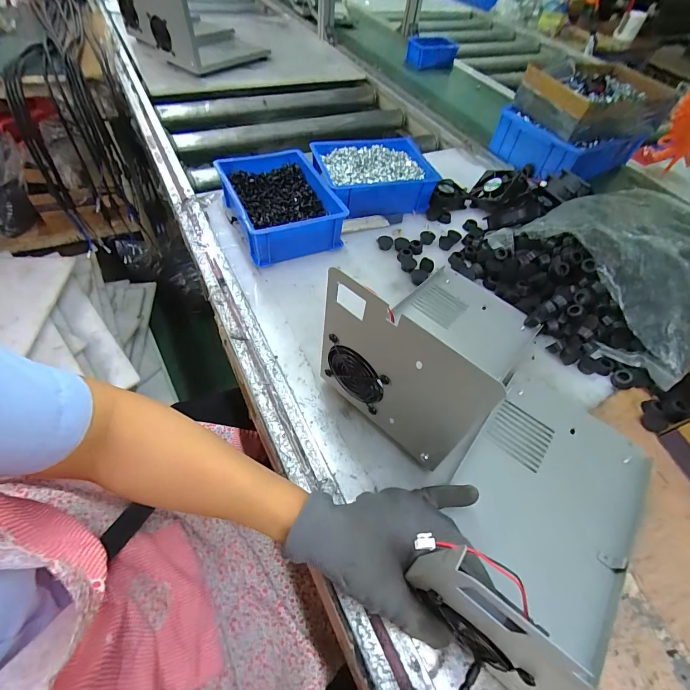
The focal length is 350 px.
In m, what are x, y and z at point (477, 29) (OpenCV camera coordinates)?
(0.605, -1.444, 1.602)

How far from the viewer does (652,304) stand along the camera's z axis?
0.433 metres

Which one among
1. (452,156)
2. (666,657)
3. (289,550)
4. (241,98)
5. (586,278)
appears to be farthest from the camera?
(241,98)

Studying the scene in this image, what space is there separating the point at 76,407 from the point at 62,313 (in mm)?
878

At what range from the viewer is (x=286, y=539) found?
258 mm

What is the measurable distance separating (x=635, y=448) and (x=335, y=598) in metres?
0.347

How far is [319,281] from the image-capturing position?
50.3 cm

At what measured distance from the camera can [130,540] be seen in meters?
0.346

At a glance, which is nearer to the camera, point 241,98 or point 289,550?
point 289,550

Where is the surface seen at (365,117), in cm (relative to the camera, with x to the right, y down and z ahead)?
(5.3, -58.9, 90.7)

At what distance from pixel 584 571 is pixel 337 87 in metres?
1.160

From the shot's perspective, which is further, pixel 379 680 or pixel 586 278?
pixel 586 278

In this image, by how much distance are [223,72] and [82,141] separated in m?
0.417

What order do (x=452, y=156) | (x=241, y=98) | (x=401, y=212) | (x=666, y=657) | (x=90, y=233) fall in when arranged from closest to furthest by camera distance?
(x=666, y=657), (x=401, y=212), (x=452, y=156), (x=241, y=98), (x=90, y=233)

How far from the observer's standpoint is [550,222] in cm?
52.9

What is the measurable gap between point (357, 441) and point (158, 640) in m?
0.251

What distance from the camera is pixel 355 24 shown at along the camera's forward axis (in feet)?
4.305

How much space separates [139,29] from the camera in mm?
858

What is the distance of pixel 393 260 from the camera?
54.5 cm

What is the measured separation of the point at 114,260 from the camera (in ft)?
4.021

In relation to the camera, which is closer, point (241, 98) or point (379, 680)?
point (379, 680)

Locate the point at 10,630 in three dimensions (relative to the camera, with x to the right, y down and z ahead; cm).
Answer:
(-17.0, 14.5, 17.8)

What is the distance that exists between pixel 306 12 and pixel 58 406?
60.72 inches
